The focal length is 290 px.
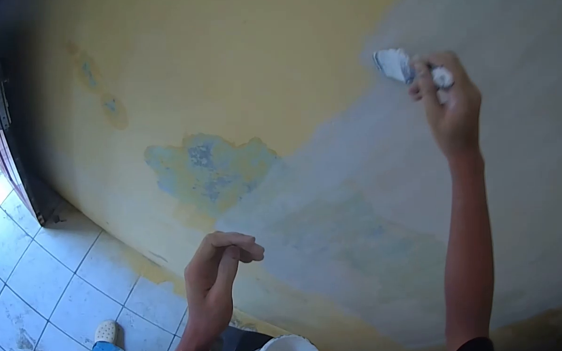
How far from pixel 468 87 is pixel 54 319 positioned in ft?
5.40

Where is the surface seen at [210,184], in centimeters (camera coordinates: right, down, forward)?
(-19.5, 2.5, 78.5)

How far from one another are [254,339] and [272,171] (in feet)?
2.34

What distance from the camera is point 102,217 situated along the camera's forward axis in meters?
1.22

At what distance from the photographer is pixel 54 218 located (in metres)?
1.18

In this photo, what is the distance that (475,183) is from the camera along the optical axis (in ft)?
1.02

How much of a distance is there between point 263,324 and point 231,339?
0.50m

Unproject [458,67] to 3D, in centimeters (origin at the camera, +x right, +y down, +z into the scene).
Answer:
(19.2, -11.9, 25.4)

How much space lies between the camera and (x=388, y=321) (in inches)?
45.68

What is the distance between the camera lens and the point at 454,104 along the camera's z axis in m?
0.27

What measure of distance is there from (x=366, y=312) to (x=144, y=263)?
3.749 ft

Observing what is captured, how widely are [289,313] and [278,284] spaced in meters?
0.28

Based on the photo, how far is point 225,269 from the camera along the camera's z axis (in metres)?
0.32

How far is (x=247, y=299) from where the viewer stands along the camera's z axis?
1.35 m

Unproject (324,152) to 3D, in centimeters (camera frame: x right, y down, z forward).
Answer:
(9.1, -4.9, 60.6)

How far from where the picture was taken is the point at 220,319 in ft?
1.02

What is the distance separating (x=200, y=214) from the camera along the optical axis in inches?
35.69

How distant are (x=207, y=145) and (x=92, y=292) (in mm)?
1101

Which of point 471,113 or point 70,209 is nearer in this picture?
point 471,113
